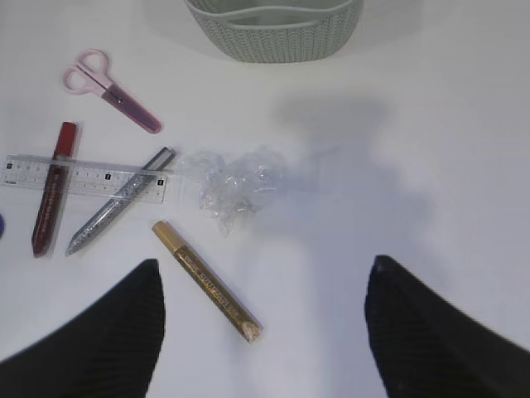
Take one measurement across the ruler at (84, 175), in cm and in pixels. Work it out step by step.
Actual size ≈ 3.1 cm
Edges: (82, 194), (86, 162)
Size in pixels = √((86 - 82)² + (194 - 162)²) = 32 px
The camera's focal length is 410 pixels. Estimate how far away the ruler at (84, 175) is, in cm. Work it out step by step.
Depth = focal length × actual size / size in pixels = 410 × 3.1 / 32 = 39.7 cm
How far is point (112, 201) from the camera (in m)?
0.371
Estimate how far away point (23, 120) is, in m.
0.414
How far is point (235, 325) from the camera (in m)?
0.332
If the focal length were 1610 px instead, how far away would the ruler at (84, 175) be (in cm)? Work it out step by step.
Depth = focal length × actual size / size in pixels = 1610 × 3.1 / 32 = 156.0 cm
